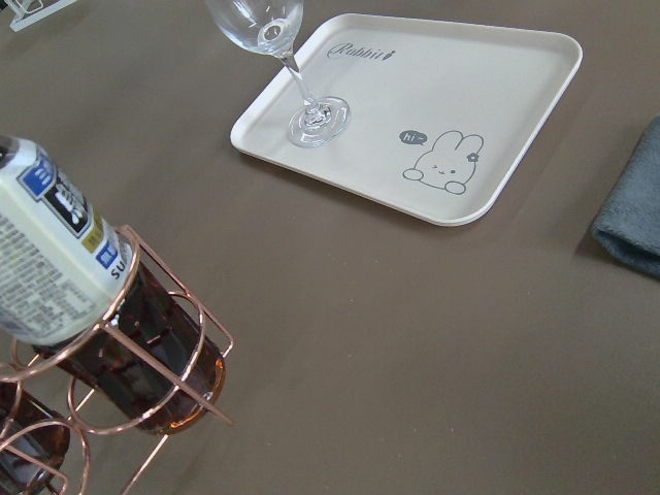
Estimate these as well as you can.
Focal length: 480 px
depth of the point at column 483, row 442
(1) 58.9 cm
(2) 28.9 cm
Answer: (2) 28.9 cm
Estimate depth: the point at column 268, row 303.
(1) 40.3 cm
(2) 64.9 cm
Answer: (1) 40.3 cm
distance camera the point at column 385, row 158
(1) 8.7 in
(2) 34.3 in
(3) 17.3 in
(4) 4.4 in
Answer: (3) 17.3 in
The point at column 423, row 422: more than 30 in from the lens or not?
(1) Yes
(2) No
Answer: (2) No
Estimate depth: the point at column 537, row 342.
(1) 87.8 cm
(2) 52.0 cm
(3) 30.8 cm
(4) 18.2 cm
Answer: (3) 30.8 cm
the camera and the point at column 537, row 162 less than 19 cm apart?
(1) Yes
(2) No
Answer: (2) No
